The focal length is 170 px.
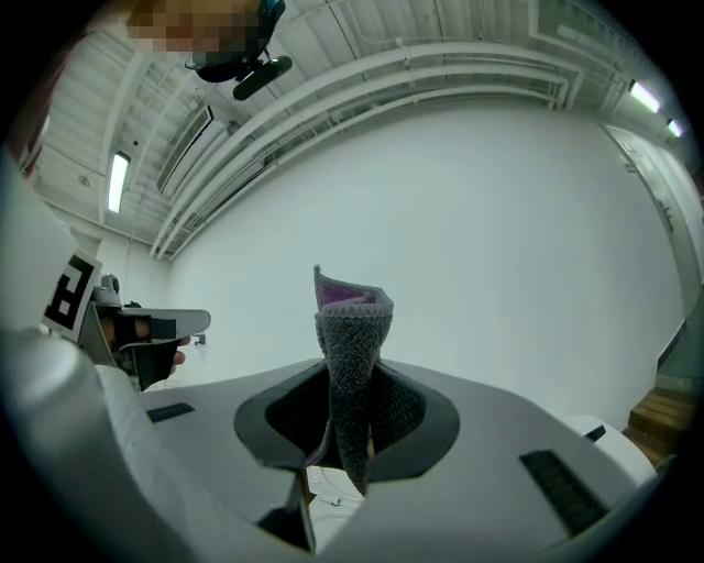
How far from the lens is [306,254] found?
3.089 feet

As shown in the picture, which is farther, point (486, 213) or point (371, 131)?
point (371, 131)

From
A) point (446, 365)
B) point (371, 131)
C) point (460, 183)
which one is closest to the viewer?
point (446, 365)

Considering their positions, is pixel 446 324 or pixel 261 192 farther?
pixel 261 192

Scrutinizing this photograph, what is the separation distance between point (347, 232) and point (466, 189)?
26.02 inches

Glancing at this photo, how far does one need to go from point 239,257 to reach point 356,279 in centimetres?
105.6

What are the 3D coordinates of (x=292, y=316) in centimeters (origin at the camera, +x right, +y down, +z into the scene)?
(-33.9, 20.9, 89.0)

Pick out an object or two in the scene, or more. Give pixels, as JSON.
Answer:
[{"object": "cloth", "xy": [349, 330]}]

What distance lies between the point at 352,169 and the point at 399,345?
3.465ft

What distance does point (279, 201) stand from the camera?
1.156 metres

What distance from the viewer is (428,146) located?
0.791 metres

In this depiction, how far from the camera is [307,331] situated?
832 mm

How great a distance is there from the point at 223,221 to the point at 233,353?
4.458 feet

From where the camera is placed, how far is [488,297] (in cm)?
54.7

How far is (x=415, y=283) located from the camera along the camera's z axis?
68.0 centimetres

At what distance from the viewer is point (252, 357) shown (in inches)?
37.27

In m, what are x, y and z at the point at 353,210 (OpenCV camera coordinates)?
(0.008, -0.385, 0.885)

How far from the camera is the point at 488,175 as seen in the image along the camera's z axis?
627 millimetres
